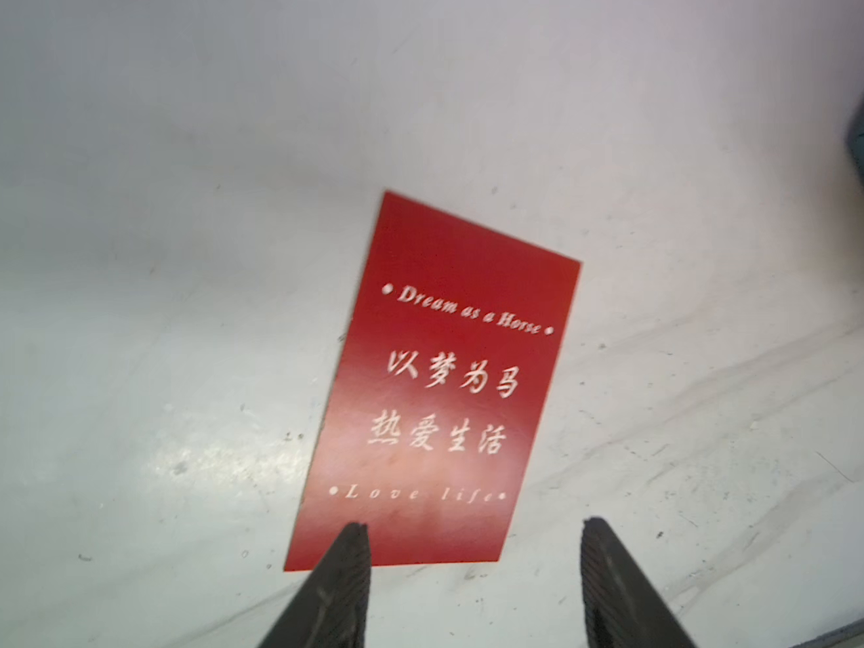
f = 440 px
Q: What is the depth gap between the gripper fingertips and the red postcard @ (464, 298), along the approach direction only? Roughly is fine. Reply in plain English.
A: Approximately 97 mm.
